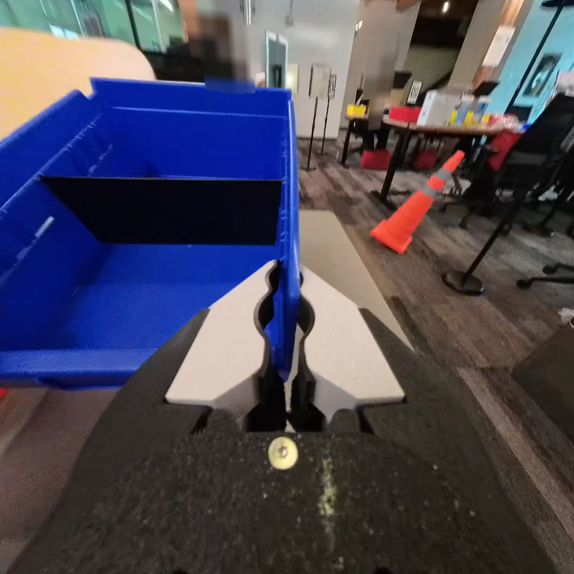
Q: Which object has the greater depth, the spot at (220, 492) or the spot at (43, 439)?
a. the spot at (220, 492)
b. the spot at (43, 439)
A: b.
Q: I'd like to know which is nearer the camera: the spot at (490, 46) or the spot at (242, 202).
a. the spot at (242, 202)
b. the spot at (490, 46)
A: a.
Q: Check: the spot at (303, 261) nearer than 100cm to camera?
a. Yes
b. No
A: a.
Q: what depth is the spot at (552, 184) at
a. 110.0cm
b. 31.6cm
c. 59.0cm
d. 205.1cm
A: d.
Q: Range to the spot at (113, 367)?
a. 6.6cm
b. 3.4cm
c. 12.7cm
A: c.
